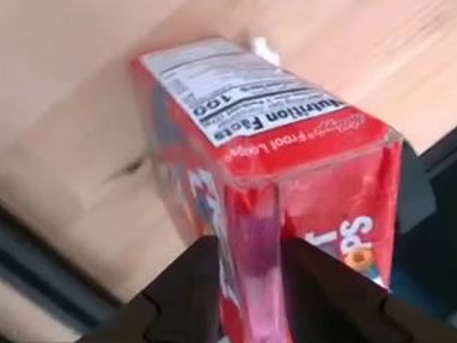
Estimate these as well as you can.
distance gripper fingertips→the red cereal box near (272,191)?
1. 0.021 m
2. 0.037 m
1.

